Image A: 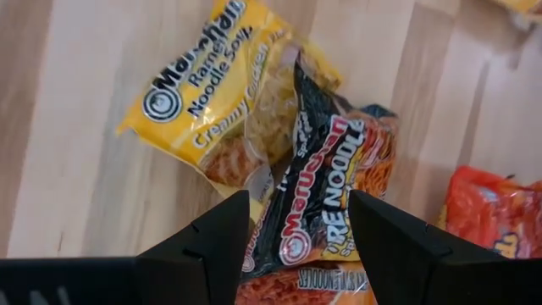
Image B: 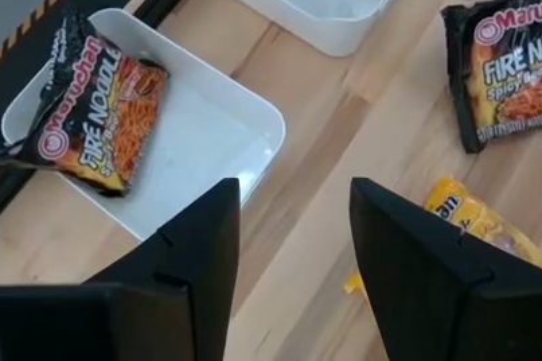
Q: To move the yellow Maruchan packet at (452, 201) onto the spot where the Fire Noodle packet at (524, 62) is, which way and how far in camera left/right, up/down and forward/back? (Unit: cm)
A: right: 6.7cm, up: 11.4cm, forward: 1.5cm
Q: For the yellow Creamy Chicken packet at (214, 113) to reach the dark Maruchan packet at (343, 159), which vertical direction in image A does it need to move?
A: down
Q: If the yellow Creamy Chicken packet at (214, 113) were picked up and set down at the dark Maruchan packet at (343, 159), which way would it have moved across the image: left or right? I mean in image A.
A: right
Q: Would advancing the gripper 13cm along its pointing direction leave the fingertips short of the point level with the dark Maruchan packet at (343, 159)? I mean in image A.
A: nope
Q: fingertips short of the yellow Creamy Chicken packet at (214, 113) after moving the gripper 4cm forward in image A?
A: yep
